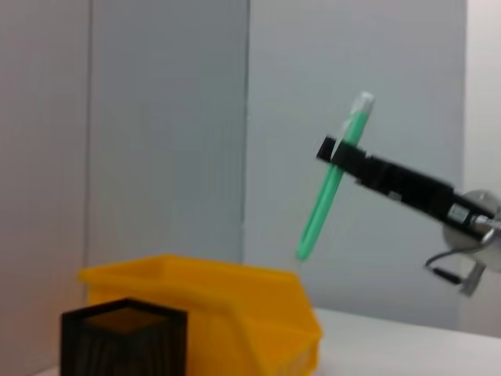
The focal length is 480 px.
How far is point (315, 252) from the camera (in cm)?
91.6
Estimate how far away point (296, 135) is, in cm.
92.2
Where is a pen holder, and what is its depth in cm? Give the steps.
Location: (126, 341)
Edge pixels: (60, 337), (186, 337)
Size in the image = 186 − 60 = 126 px
Real size ≈ 9.6 cm
Distance from the camera = focal length × real size / size in the image = 480 × 9.6 / 126 = 36.6 cm
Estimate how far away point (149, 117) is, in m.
0.681
